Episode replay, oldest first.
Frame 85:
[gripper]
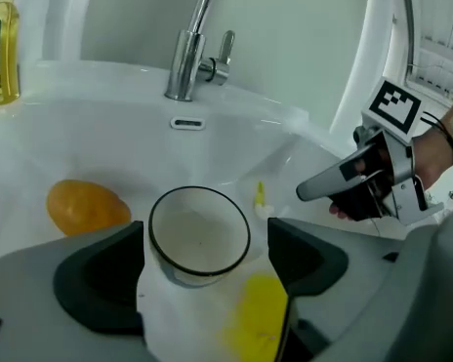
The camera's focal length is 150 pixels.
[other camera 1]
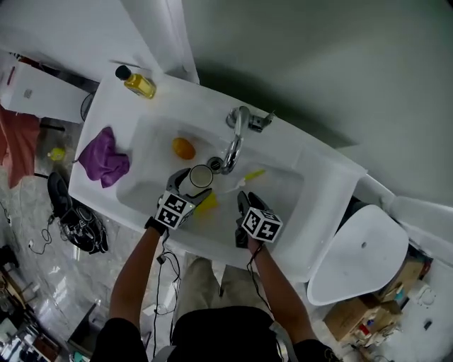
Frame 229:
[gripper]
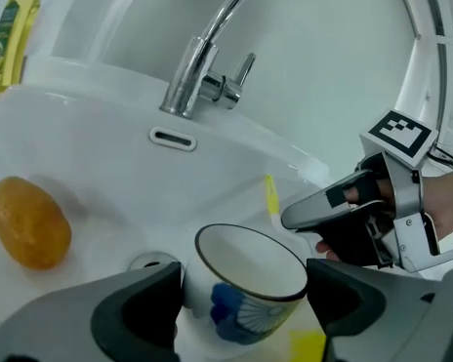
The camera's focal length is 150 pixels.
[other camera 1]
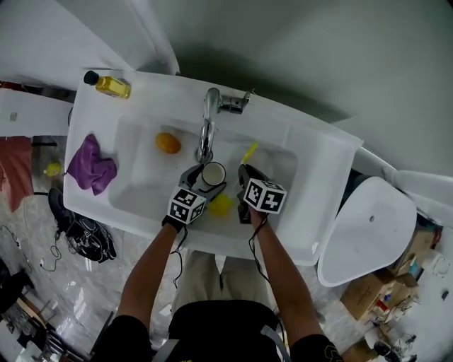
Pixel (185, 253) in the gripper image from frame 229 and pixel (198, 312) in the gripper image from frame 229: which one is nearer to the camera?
pixel (198, 312) in the gripper image from frame 229
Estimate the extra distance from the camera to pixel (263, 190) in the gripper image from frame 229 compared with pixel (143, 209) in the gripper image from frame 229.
7.4 centimetres
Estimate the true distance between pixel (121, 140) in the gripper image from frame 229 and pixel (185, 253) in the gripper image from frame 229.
14.8 centimetres
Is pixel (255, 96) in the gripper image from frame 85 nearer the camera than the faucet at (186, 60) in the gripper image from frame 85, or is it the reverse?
the faucet at (186, 60) in the gripper image from frame 85
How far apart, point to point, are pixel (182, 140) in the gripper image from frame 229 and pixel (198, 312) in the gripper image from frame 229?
16.2 centimetres
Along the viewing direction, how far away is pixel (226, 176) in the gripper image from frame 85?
27.6 centimetres
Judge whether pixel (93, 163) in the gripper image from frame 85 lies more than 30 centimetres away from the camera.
no
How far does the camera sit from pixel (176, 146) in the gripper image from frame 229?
16.4 centimetres
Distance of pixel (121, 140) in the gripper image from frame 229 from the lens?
13.6 centimetres
